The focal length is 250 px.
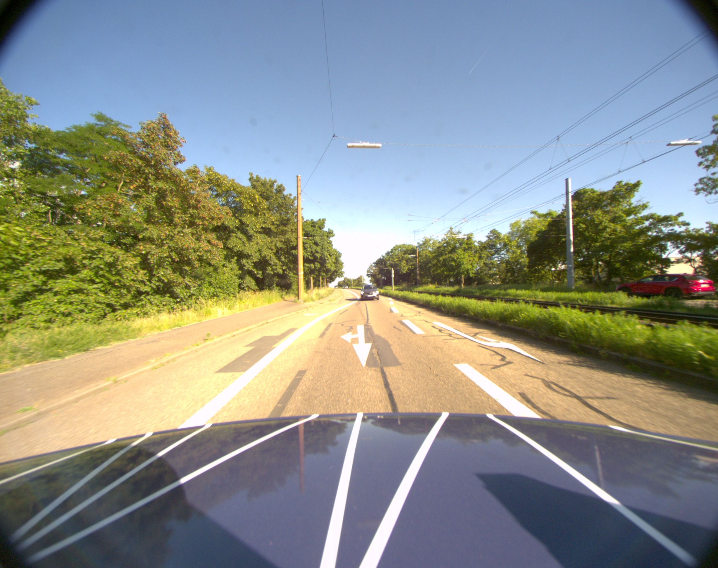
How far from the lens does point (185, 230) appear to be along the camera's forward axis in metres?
13.2

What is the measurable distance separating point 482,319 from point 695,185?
21827 millimetres

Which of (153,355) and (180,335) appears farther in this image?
(180,335)

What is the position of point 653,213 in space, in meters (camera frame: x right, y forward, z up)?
(25.42, 21.90, 6.39)

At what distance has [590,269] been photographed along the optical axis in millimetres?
28401

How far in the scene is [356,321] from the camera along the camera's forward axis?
37.2 ft

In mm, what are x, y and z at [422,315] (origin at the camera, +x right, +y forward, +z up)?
(2941, 11953, -1370)

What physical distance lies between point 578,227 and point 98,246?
37651 millimetres

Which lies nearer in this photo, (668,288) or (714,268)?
(668,288)

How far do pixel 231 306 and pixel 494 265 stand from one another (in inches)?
2148

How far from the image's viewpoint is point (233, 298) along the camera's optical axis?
17.5m

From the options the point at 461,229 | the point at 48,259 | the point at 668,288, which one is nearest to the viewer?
the point at 48,259

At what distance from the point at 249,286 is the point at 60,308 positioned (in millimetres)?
15131

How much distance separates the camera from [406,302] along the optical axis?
19839mm

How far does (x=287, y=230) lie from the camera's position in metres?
26.5

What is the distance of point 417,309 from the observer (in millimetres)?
14984

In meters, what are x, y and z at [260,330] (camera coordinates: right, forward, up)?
(-4.04, 10.19, -1.76)

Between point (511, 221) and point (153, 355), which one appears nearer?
point (153, 355)

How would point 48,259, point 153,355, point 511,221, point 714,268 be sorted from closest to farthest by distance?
point 153,355 < point 48,259 < point 714,268 < point 511,221

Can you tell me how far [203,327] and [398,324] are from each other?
7982mm

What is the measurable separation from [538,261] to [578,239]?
10.2 m

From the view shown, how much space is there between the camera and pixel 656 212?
2212 centimetres

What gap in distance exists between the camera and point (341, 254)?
49.4 meters
